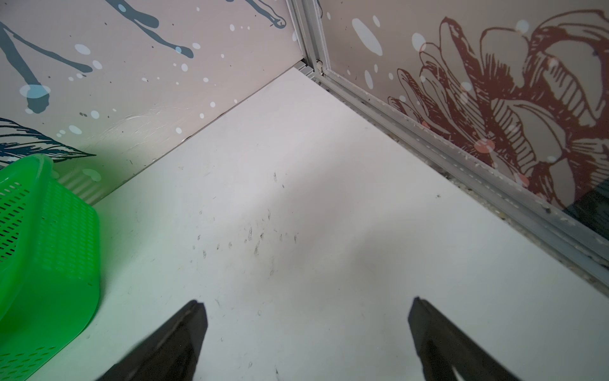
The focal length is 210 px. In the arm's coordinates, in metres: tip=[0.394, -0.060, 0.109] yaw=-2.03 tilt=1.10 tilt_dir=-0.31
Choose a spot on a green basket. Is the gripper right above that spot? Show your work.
Green basket: pixel (51, 312)
Going straight down, the gripper lands at: (340, 329)
Gap right in the picture ≈ -0.273 m
Gap up in the picture ≈ 0.011 m
Picture right, in the arm's axes = (cos(yaw), sin(yaw)) = (cos(-2.03), sin(-2.03)) = (-0.443, -0.896)
Picture up, in the arm's axes = (-sin(yaw), cos(yaw)) = (0.896, -0.443)
Move = gap right × picture right + gap up × picture up = -0.273 × (-0.443, -0.896) + 0.011 × (0.896, -0.443) = (0.131, 0.240) m
Goal = tip + move = (0.394, -0.060) + (0.131, 0.240) = (0.525, 0.180) m
Distance to move = √(0.131² + 0.240²) = 0.273 m
Lined up (within 0.02 m)? 0.273 ≥ 0.02, so no
